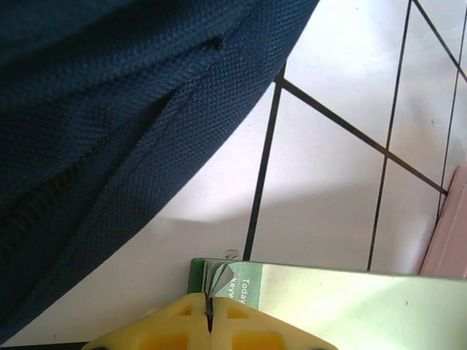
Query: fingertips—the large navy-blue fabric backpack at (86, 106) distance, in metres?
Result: 0.065 m.
